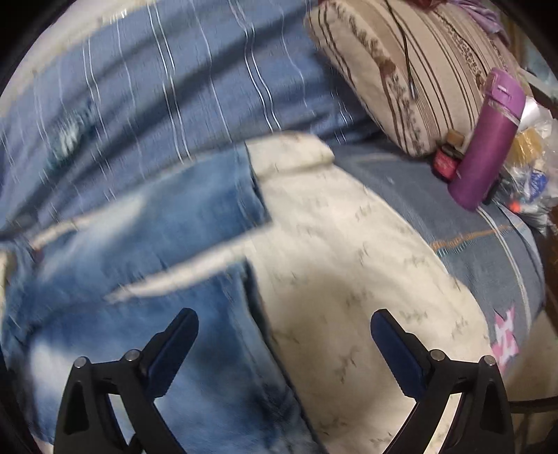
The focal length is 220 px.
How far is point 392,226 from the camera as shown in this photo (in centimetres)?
20.6

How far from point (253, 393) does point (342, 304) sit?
0.091 meters

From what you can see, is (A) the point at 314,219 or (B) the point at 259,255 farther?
(A) the point at 314,219

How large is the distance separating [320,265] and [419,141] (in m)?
0.270

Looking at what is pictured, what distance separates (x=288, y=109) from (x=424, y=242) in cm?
30.2

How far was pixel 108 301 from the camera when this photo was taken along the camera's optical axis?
163 millimetres

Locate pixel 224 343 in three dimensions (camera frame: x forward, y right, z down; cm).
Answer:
(13.1, -3.9, 6.6)

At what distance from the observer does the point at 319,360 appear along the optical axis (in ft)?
0.424

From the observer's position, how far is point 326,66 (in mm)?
299

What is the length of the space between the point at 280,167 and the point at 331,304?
180 millimetres

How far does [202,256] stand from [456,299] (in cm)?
24.1

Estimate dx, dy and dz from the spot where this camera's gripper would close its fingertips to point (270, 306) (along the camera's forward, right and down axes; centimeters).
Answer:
(2.6, -1.0, 0.8)

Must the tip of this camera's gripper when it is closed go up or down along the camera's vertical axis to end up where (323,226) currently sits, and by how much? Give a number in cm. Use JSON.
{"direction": "up", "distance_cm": 5.6}

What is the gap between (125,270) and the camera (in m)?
0.177

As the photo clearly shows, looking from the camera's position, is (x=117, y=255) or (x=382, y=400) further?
(x=117, y=255)

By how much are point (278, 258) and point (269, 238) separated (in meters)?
0.024

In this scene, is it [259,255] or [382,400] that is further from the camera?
[259,255]

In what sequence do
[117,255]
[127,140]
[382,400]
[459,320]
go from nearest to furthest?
[382,400] < [459,320] < [117,255] < [127,140]

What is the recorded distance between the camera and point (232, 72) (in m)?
0.277

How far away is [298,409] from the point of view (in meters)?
0.106

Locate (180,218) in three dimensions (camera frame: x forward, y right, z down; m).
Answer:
(0.206, -0.108, -0.029)

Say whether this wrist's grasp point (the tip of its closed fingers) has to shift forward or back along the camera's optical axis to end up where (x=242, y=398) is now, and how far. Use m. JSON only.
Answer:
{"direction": "back", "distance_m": 0.020}

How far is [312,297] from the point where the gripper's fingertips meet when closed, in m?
0.037

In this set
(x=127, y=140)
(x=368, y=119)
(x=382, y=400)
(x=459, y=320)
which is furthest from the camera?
(x=368, y=119)

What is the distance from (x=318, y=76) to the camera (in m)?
0.304

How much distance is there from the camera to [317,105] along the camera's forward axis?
333 mm

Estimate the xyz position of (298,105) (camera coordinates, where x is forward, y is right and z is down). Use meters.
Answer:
(0.323, 0.028, -0.252)
